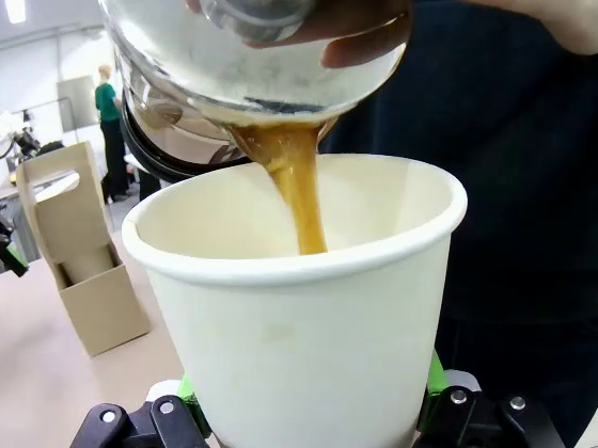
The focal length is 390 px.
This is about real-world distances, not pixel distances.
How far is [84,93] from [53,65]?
2.274ft

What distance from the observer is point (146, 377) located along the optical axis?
13.91 inches

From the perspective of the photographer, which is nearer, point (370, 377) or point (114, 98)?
point (370, 377)

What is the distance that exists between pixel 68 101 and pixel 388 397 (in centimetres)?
628.7

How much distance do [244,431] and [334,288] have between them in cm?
4.6

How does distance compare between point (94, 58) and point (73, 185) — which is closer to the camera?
point (73, 185)

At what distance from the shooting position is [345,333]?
0.07 meters

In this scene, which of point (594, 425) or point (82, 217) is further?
point (594, 425)

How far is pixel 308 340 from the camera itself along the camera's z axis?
0.07m

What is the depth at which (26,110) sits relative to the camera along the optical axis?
14.861 ft

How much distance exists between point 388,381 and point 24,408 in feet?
1.36

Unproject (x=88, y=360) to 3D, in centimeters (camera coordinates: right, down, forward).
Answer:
(-24.3, 15.3, 38.2)

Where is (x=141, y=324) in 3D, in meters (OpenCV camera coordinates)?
(-0.184, 0.116, 0.418)

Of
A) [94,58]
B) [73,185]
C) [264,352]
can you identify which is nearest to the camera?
[264,352]

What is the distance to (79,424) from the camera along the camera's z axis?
29.0cm

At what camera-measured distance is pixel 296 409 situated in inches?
2.93

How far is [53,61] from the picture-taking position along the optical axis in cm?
463.2

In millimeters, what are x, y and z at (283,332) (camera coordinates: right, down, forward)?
(-3, 19, 66)

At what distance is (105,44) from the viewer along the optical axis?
200.03 inches

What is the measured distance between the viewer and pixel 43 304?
0.51 meters

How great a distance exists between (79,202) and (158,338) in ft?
0.64

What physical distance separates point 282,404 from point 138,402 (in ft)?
1.03

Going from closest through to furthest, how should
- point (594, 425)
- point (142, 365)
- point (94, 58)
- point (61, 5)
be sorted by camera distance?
point (142, 365) → point (594, 425) → point (61, 5) → point (94, 58)
